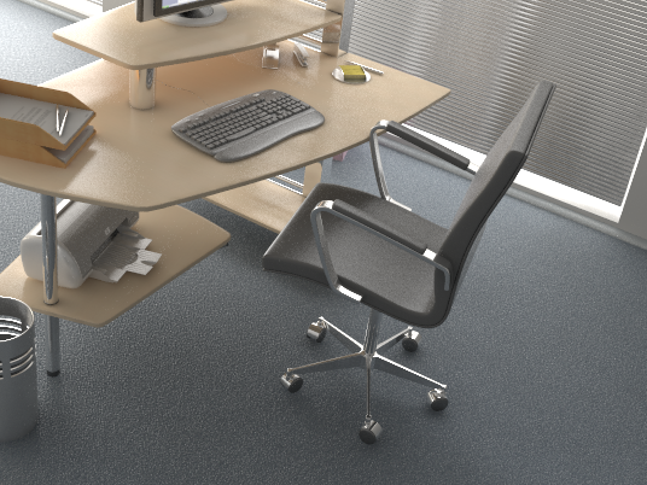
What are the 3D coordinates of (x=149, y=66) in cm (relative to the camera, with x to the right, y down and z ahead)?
(-52, -52, 318)

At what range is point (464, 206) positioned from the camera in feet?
9.33

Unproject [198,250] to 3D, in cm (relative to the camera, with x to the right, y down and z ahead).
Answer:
(-41, 3, 347)

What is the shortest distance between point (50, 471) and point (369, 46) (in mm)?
2566

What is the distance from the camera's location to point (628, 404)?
3.53 metres

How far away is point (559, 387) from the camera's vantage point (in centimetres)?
356

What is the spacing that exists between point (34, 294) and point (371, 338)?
1.04 m

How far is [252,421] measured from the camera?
127 inches

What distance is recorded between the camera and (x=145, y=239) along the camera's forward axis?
3.46m

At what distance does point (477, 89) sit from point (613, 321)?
1.22 meters

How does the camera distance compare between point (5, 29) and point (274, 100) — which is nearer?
point (274, 100)

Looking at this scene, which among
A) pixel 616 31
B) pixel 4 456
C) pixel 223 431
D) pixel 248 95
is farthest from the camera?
pixel 616 31

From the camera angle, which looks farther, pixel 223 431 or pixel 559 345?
pixel 559 345

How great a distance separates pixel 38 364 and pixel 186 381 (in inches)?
18.5

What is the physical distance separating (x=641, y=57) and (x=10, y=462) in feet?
9.01

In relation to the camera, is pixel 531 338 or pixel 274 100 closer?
pixel 274 100

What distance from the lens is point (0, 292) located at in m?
3.16

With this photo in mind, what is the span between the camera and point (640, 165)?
4.26 m

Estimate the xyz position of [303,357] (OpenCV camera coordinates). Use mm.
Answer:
(-66, 381, 3522)

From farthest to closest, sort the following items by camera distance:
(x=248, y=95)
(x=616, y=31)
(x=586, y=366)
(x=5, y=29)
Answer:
(x=5, y=29) > (x=616, y=31) > (x=586, y=366) > (x=248, y=95)

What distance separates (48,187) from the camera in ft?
9.30

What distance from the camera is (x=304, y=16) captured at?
143 inches

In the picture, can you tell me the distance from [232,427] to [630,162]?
2.09 m
